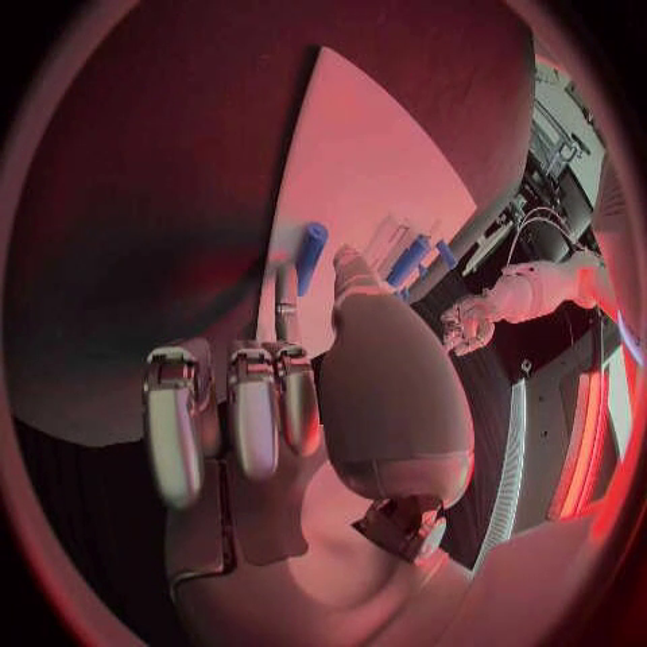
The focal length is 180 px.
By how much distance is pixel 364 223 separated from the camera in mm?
150

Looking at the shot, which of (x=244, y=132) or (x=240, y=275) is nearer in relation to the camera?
(x=244, y=132)

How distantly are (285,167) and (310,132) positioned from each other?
0.067 ft

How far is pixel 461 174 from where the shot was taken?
0.16 metres

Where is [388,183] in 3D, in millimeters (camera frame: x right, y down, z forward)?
(57, -91, 126)

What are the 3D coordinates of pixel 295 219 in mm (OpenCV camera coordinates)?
(-16, -55, 113)

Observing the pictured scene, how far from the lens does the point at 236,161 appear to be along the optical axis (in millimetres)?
67

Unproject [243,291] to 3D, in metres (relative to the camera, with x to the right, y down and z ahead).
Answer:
(-0.062, -0.020, 0.140)

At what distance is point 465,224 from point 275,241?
0.43 meters

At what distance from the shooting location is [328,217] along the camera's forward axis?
126 mm

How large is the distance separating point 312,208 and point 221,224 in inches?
2.31

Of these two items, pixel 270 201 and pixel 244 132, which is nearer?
pixel 244 132

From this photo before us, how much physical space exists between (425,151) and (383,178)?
0.05 metres

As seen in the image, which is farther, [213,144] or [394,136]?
[394,136]

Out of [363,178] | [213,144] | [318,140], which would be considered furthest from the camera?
[363,178]

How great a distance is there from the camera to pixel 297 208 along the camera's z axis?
0.352ft

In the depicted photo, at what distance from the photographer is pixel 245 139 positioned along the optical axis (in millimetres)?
62

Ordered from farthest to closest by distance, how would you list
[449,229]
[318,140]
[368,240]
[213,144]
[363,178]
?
[449,229], [368,240], [363,178], [318,140], [213,144]

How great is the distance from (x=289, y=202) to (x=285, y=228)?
0.02m

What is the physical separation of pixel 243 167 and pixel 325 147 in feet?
0.15

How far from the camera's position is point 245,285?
5.34 inches

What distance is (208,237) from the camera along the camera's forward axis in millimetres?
89

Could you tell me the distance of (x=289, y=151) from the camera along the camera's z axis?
0.256ft
